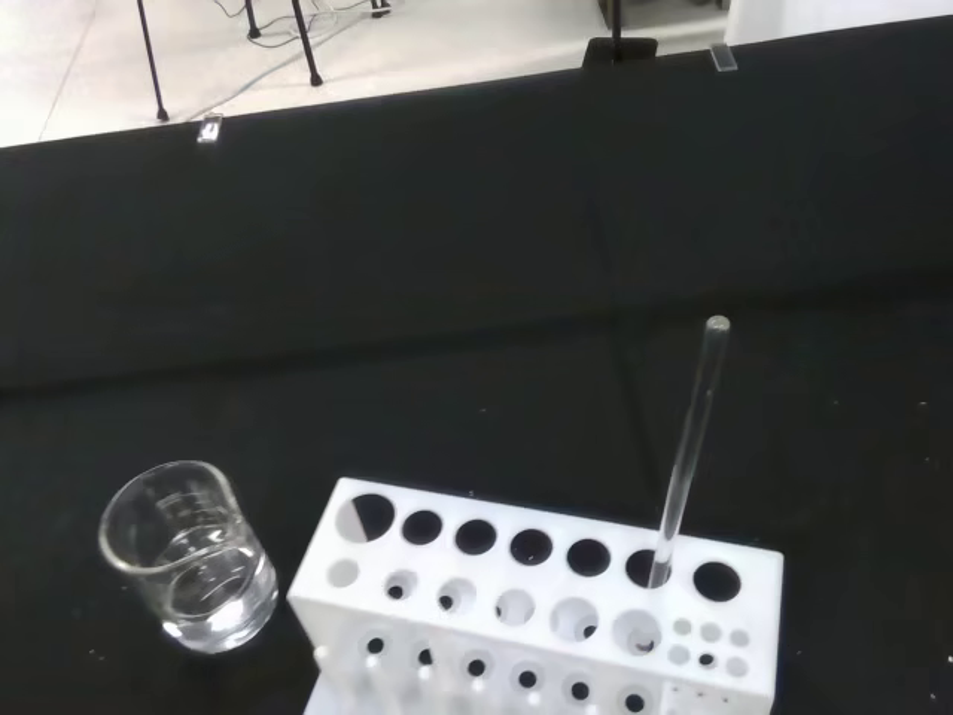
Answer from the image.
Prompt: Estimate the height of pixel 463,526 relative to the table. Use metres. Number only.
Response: 0.081

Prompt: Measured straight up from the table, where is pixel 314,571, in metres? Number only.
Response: 0.087

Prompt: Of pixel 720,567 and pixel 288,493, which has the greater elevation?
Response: pixel 720,567

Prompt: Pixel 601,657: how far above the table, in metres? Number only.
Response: 0.090

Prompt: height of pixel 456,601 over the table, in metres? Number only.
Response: 0.078

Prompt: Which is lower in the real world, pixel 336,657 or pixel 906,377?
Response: pixel 906,377

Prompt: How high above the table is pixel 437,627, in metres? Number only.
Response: 0.085

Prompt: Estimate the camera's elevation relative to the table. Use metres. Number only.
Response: 0.482

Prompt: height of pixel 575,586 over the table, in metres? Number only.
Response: 0.089

